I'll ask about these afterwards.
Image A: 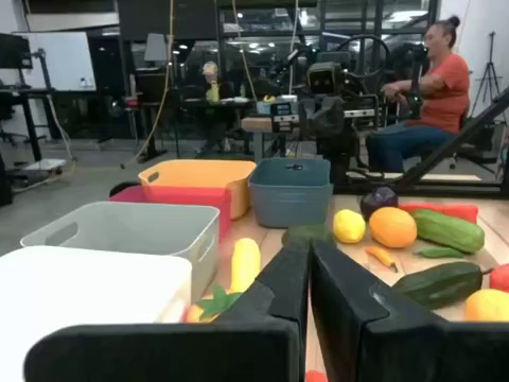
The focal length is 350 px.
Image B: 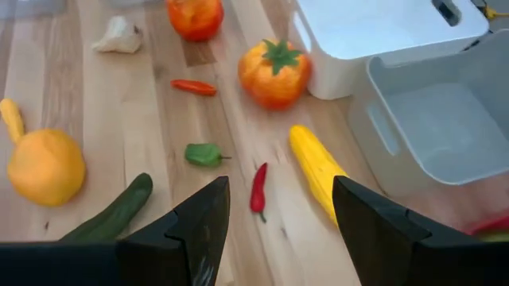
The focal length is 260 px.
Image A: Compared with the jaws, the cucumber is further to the right in the image.
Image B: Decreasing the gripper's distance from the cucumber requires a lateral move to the left.
